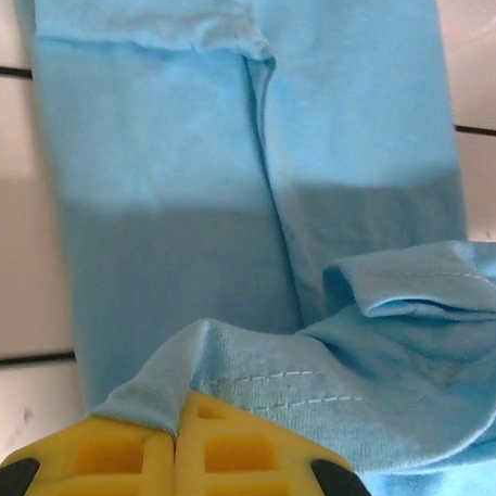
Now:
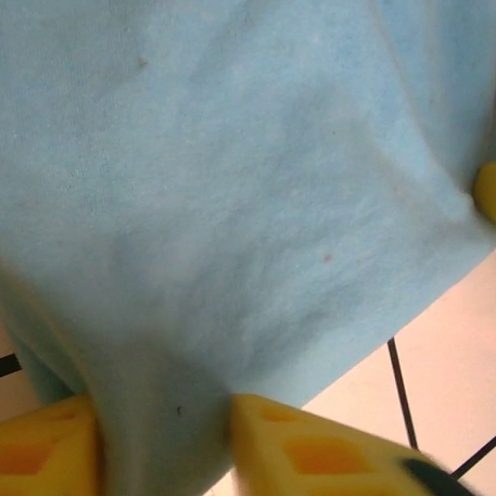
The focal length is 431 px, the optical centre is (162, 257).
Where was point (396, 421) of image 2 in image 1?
out of view
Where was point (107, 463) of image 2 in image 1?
on the gripper
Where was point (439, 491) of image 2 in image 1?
on the gripper
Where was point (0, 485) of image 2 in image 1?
on the gripper
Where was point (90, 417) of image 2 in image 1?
on the gripper
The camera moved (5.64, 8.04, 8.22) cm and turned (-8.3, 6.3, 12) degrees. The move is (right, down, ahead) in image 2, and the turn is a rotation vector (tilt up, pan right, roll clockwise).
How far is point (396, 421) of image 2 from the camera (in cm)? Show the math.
Match in image 1: out of view, so can't triangulate
Depth ≈ 14.7 cm
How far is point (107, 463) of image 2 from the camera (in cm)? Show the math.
Match in image 1: it moves with the camera, so can't triangulate
Depth ≈ 8.4 cm
